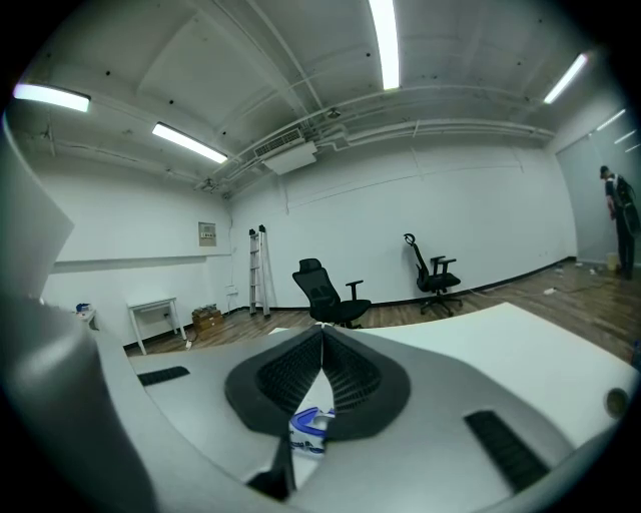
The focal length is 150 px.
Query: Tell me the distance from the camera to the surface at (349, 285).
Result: It's 1.78 meters away.
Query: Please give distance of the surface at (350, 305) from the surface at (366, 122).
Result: Roughly 2.97 meters in a straight line.
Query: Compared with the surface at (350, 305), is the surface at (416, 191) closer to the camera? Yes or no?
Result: no
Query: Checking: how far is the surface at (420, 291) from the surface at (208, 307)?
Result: 4.06 meters
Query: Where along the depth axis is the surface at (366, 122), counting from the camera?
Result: It's about 2.12 meters away.
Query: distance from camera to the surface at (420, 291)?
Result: Somewhere near 2.18 meters.
